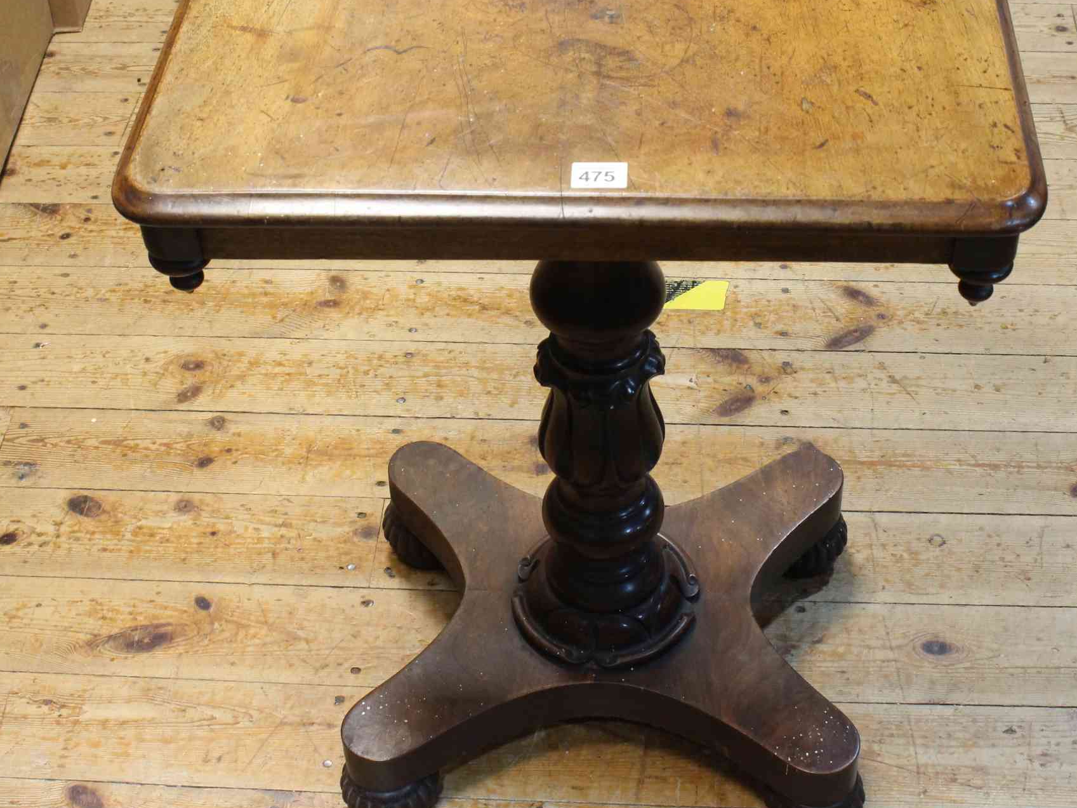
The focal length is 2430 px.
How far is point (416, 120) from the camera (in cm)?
182.8
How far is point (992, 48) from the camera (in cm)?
188.5
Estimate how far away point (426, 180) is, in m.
1.779
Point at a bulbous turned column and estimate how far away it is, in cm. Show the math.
Position in the image: (603, 472)
Edge pixels: (596, 262), (606, 667)
Apparent size = √((606 − 596)² + (667 − 262)²) = 405 px
True size ≈ 36.2 cm
Depth = focal length × true size / apparent size = 2430 × 36.2 / 405 = 217.2 cm
